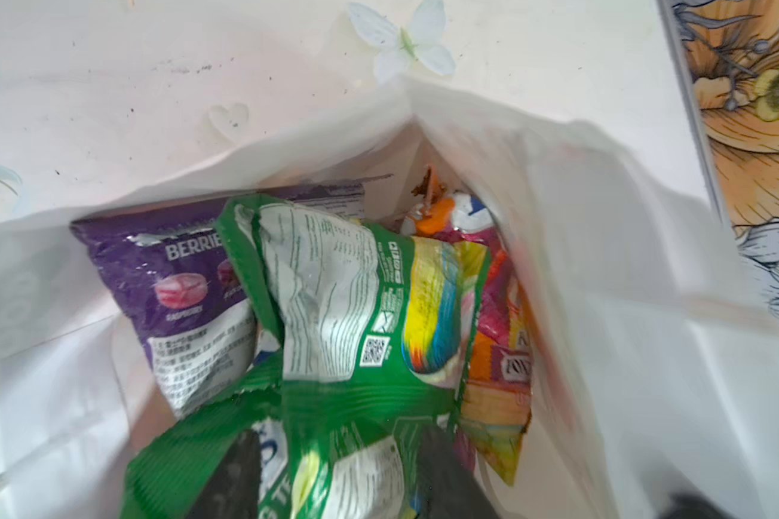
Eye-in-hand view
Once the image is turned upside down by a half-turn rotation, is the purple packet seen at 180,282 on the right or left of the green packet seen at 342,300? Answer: Right
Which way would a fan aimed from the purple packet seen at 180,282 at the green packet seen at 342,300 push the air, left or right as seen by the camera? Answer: Right
